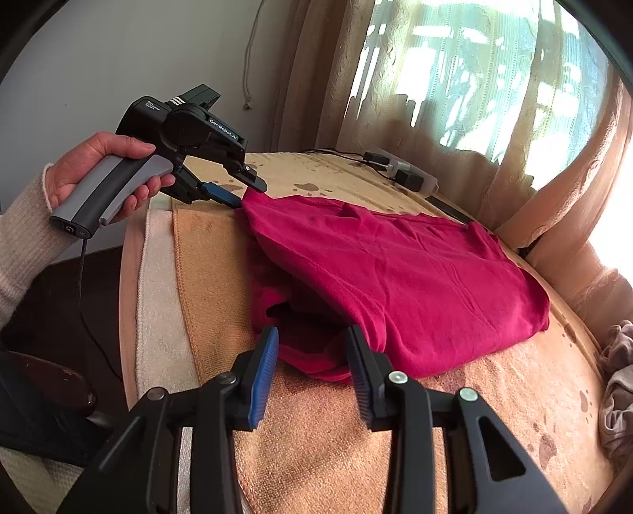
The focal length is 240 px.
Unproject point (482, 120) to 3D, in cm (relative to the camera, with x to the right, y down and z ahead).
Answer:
(42.6, -37.3, 41.1)

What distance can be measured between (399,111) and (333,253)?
0.683m

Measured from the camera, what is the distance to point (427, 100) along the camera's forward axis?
50.5 cm

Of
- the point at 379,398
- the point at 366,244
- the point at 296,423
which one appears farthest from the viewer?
the point at 366,244

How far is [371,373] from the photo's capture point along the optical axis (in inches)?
3.11

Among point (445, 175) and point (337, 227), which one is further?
point (445, 175)

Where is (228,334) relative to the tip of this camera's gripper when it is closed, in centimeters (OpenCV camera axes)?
(-5.9, 0.9, 2.9)

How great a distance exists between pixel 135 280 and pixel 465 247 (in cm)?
43.8

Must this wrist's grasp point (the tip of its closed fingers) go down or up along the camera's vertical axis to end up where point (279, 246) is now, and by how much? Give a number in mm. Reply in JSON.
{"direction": "up", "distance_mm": 54}

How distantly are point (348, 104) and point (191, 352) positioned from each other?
2.743 feet

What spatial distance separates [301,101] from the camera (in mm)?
832

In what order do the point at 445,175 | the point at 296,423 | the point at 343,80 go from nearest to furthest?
the point at 296,423, the point at 445,175, the point at 343,80

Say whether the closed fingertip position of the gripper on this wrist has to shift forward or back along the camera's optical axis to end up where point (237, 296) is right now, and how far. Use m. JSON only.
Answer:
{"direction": "forward", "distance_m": 0.057}

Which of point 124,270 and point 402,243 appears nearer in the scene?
point 124,270

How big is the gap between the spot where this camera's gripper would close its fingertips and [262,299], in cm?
5.5

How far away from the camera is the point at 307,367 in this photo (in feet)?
0.435

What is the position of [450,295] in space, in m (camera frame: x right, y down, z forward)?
(0.136, 0.026, 0.210)

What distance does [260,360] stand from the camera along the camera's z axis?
0.284 feet

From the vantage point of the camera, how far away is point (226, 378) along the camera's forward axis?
2.93 inches

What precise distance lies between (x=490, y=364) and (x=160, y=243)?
1.151 feet

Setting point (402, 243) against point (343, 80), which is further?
point (343, 80)

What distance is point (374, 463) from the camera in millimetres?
105

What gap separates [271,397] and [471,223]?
0.435 m

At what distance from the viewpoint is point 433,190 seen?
0.539 meters

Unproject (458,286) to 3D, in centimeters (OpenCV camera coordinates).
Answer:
(15.7, 1.9, 22.8)

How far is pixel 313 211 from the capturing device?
308mm

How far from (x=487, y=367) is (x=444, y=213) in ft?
1.187
